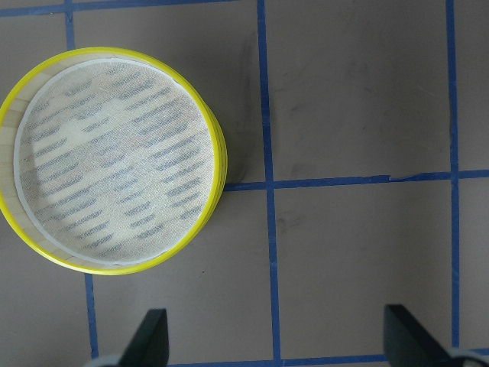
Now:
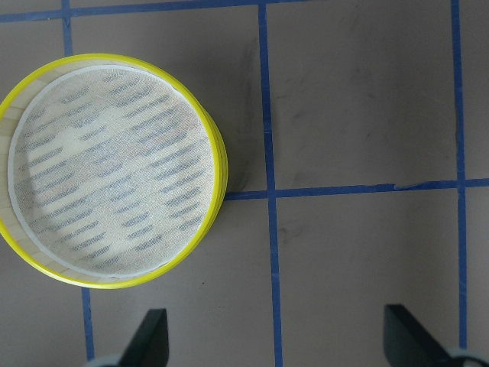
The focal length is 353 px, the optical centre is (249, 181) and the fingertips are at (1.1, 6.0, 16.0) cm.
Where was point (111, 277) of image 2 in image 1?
[115, 264]
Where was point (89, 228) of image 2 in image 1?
[92, 217]
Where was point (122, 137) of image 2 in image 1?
[124, 128]
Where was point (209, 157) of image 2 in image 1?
[209, 148]
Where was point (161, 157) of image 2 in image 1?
[162, 148]
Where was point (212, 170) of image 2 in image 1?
[212, 161]
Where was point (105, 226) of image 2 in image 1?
[108, 215]
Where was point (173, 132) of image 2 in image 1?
[174, 124]
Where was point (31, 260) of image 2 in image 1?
[37, 247]
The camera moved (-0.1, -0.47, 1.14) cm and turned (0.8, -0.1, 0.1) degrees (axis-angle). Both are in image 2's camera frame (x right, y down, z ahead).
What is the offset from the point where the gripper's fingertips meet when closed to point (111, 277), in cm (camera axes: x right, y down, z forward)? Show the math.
In image 1: (115, 264)
Lens distortion: small
Corrected for the turn = (115, 264) rotated by (-0.8, 0.1, -0.1) degrees = (115, 269)
Disparity in y = 269 - 277 = -8 px, too small to triangulate
Depth ~ 34.5 cm
Right of the camera = (x - centre x) * depth / focal length = (111 - 249) * 34.5 / 353 = -13.5 cm
Down from the camera = (y - centre y) * depth / focal length = (277 - 181) * 34.5 / 353 = 9.4 cm
From the fingertips = (right, down, depth) - fingertips = (-13.5, 9.4, 34.5) - (1.1, 6.0, 16.0) = (-14.6, 3.4, 18.5) cm
Between the fingers? no
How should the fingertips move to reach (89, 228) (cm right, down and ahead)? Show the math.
In image 1: (92, 217)
Lens distortion: small
Corrected for the turn = (92, 217) rotated by (-0.8, 0.1, -0.1) degrees = (93, 222)
Disparity in y = 222 - 228 = -6 px, too small to triangulate
Depth ~ 35.8 cm
Right of the camera = (x - centre x) * depth / focal length = (89 - 249) * 35.8 / 353 = -16.2 cm
Down from the camera = (y - centre y) * depth / focal length = (228 - 181) * 35.8 / 353 = 4.8 cm
From the fingertips = (right, down, depth) - fingertips = (-16.2, 4.8, 35.8) - (1.1, 6.0, 16.0) = (-17.3, -1.2, 19.8) cm
Between the fingers? no
